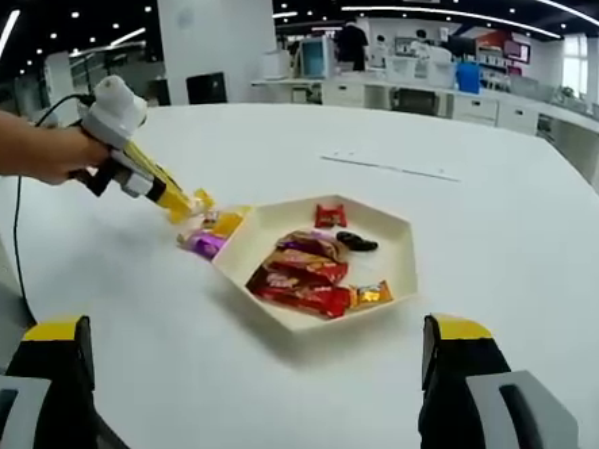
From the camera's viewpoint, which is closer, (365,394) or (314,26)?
(365,394)

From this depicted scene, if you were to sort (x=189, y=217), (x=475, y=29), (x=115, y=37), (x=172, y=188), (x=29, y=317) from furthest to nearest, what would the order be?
(x=475, y=29), (x=115, y=37), (x=189, y=217), (x=172, y=188), (x=29, y=317)

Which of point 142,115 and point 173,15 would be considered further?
point 173,15

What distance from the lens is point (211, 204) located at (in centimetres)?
42.9

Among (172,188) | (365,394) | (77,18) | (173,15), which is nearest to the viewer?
(365,394)

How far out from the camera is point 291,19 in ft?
16.502

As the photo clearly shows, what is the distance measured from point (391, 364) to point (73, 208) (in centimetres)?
58.6

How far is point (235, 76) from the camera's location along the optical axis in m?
2.589

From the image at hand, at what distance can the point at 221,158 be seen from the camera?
24.85 inches

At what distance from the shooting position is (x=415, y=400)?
0.573 ft

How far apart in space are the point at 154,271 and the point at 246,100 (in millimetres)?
2885

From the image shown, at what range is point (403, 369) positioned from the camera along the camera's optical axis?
0.201 m

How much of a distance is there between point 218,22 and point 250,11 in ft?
1.722

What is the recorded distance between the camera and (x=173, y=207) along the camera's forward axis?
0.362 metres

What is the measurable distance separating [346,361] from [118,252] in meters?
0.315

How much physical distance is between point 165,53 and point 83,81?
3182mm

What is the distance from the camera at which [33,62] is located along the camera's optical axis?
309.1 cm

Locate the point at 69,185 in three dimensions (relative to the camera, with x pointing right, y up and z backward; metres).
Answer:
(-0.574, 0.083, -0.543)

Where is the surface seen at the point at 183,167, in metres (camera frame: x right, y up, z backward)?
(-0.260, 0.127, -0.595)

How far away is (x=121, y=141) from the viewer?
0.918 ft

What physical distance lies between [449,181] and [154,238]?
51.6cm

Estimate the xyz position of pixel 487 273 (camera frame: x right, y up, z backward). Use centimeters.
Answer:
(22.3, -6.3, -28.1)

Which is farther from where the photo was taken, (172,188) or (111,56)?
(111,56)
